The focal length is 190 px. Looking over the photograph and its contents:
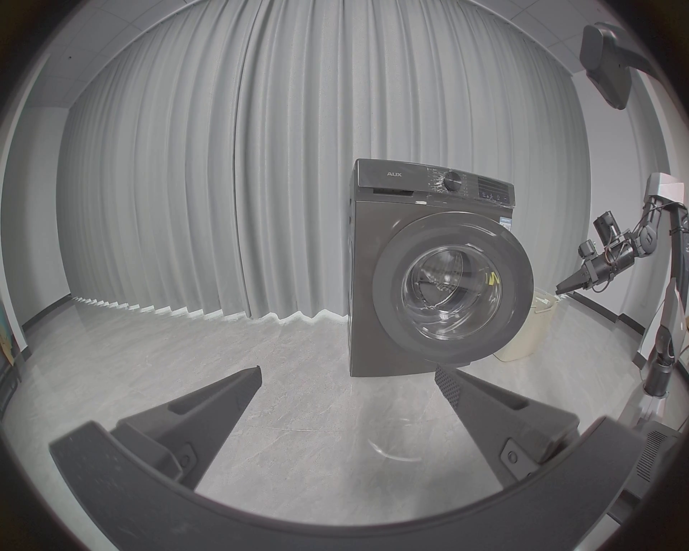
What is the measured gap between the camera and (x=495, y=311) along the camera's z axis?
1.483ft

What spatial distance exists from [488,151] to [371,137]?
81.8 centimetres

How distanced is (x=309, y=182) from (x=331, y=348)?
92.2cm

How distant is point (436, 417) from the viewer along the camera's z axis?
0.553 m

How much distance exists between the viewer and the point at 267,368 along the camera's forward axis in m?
0.805

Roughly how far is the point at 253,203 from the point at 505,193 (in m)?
1.221

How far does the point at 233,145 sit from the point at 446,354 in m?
1.421

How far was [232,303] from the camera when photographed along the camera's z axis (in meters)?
1.170

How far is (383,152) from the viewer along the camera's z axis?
3.001ft

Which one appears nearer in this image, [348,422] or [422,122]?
[348,422]

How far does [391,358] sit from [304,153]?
1098mm

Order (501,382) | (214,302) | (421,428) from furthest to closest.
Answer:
(214,302) > (501,382) > (421,428)

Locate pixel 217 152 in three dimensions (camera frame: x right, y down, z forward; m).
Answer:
(-0.740, -0.727, 0.843)

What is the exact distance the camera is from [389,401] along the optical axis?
650 millimetres

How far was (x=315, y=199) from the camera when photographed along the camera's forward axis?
1.019m

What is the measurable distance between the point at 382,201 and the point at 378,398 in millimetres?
735

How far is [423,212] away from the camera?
529 millimetres

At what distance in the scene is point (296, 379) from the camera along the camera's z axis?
757 millimetres

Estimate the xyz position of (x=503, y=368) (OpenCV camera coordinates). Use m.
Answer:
(0.836, 0.490, 0.716)

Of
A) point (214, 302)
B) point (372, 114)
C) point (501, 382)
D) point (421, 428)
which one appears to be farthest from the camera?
point (214, 302)

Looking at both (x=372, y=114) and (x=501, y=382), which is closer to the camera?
(x=501, y=382)

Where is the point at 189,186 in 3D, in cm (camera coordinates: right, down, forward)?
(-96.2, -55.7, 88.8)

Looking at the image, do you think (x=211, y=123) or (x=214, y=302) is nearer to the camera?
(x=211, y=123)
